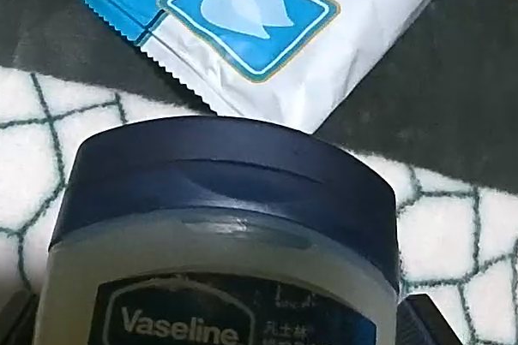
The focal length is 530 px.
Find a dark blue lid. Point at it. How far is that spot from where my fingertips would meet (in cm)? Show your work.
Where the fingertips would meet: pixel (219, 297), depth ≈ 13.1 cm
Dark blue lid: pixel (183, 163), depth ≈ 8.8 cm
Forward = object depth − fingertip depth = 8.8 − 13.1 = -4.3 cm
Right of the fingertips ≈ -0.6 cm
Down from the fingertips ≈ -3.4 cm
Total distance = √(forward² + right² + down²) = √((-4.3)² + (-0.6)² + (-3.4)²) = 5.5 cm
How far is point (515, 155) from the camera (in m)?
0.157
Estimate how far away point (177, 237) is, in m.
0.083
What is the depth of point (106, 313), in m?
0.079
